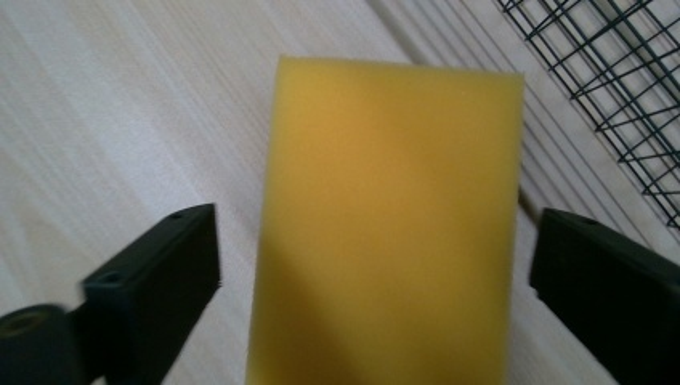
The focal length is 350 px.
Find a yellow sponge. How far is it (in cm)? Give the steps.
Location: (388, 217)
Endpoints: (262, 219), (513, 237)
Size in the image = sqrt((513 - 262)^2 + (237 - 219)^2) = 252 px
Physical size: about 6.6 cm
Distance = focal length * physical size / size in the image = 350 * 6.6 / 252 = 9.2 cm
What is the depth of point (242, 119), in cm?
12.7
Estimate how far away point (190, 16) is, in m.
0.130
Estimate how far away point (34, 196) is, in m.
0.129
